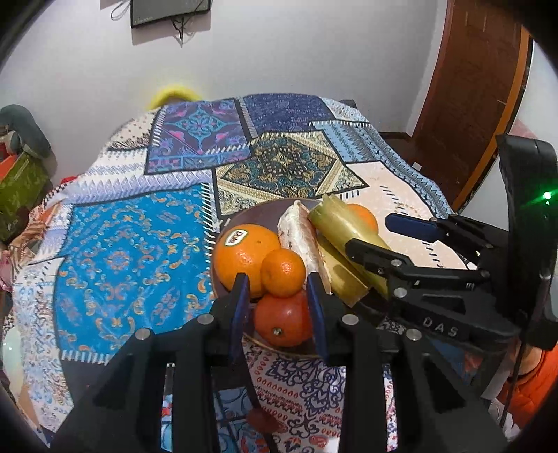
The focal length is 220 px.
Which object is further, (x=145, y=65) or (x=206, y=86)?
(x=206, y=86)

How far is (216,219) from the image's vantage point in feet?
0.89

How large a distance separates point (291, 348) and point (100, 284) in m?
0.21

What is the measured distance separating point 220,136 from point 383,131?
72.04 inches

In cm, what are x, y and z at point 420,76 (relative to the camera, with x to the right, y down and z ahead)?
(129.2, -135.7, 128.4)

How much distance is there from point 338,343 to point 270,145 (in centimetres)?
35.1

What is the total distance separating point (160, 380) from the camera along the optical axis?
0.05 meters

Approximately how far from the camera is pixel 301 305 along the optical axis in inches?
5.78

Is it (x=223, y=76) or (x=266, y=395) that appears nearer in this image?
(x=266, y=395)

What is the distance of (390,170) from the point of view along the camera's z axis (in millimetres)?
380

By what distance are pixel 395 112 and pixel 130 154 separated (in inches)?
79.99

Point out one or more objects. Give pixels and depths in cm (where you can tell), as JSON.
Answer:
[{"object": "peeled pomelo wedge", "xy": [302, 237], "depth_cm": 17.1}, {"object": "wooden door", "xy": [471, 87]}, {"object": "red-orange fruit", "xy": [283, 322], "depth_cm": 14.0}, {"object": "brown plate", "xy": [241, 220]}, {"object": "patchwork cloth", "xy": [133, 244], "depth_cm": 21.8}]

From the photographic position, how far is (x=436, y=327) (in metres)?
0.07

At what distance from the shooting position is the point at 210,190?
0.31m

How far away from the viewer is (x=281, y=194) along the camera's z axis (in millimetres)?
300

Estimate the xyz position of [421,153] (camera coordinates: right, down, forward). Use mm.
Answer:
(1377, -690, 1671)

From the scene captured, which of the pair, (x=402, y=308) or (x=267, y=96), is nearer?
(x=402, y=308)

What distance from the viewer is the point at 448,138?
4.348ft
